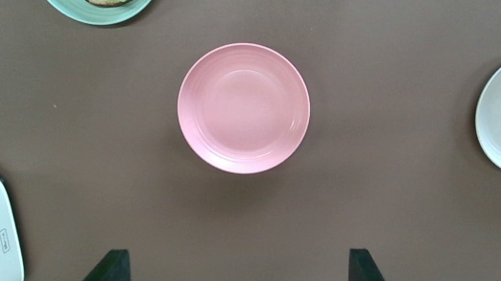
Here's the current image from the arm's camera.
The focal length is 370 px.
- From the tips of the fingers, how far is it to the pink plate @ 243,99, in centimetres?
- 42.1 cm
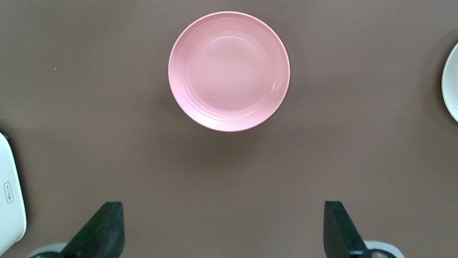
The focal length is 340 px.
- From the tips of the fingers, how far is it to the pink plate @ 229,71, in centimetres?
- 41.9 cm
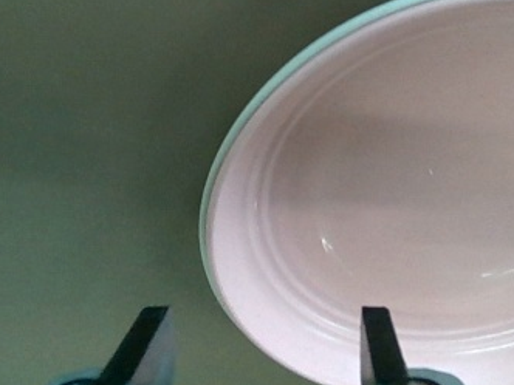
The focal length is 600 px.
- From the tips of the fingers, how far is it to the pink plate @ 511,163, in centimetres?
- 12.3 cm
